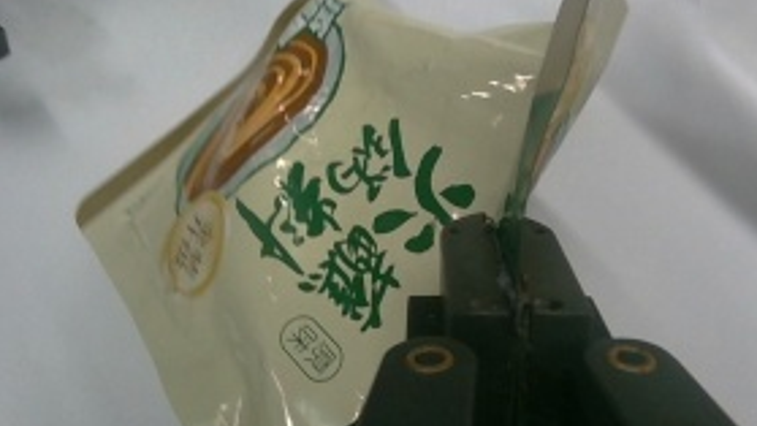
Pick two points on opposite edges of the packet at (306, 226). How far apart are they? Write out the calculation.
Actual size ~ 15.8 cm
Edges: (158, 367), (518, 25)
Apparent size = sqrt((518 - 158)**2 + (367 - 25)**2) = 497 px
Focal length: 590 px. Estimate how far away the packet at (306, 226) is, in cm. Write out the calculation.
Distance from the camera = focal length * actual size / apparent size = 590 * 15.8 / 497 = 18.8 cm
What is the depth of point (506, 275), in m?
0.095
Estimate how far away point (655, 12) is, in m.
0.201
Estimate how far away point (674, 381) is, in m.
0.069
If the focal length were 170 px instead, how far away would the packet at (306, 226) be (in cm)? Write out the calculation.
Distance from the camera = focal length * actual size / apparent size = 170 * 15.8 / 497 = 5.4 cm
